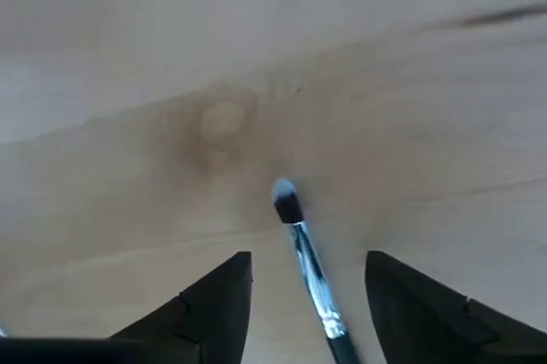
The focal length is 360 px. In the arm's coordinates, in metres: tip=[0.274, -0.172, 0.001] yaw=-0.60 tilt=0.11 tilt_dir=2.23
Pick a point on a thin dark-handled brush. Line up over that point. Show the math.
Thin dark-handled brush: at (308, 266)
Where the gripper would land: (298, 257)
Offset right in the image ≈ 0.002 m
Offset up in the image ≈ -0.003 m
Image right, in the arm's axes = (cos(yaw), sin(yaw)) = (cos(-0.60), sin(-0.60)) = (0.825, -0.565)
Image up, in the arm's axes = (-sin(yaw), cos(yaw)) = (0.565, 0.825)
Move = offset right × image right + offset up × image up = 0.002 × (0.825, -0.565) + (-0.003) × (0.565, 0.825) = (0.000, -0.004) m
New position = tip + move = (0.274, -0.172) + (0.000, -0.004) = (0.274, -0.176) m
Distance to move = √(0.000² + (-0.004)²) = 0.004 m
Already lined up (within 0.02 m)? 0.004 < 0.02, so yes
